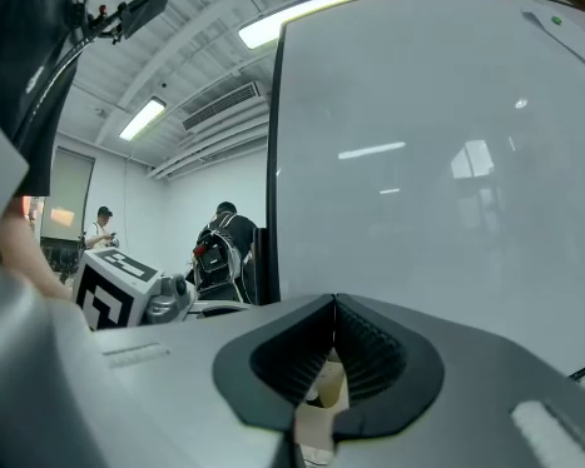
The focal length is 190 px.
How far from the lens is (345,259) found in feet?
0.859

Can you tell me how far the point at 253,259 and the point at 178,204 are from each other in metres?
4.069

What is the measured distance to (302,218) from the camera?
11.49 inches

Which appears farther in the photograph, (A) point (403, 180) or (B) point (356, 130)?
(B) point (356, 130)

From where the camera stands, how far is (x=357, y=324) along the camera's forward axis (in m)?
0.083

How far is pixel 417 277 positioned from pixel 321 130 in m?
0.270

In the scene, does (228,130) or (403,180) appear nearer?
(403,180)

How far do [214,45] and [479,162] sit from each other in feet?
7.339

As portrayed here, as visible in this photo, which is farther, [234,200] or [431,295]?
[234,200]

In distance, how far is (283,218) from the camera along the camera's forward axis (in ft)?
1.003

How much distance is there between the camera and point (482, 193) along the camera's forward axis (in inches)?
6.57

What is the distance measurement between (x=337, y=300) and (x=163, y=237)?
4.666 metres

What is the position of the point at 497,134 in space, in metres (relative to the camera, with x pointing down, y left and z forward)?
(-0.134, -0.288, 0.144)

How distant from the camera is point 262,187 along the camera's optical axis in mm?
2709

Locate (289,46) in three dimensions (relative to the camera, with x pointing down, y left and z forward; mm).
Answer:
(-435, 31, 322)

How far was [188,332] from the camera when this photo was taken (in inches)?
2.63

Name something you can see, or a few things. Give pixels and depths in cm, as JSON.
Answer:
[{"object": "large whiteboard", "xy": [472, 159], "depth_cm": 17.0}]

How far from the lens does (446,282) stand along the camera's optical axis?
196 millimetres
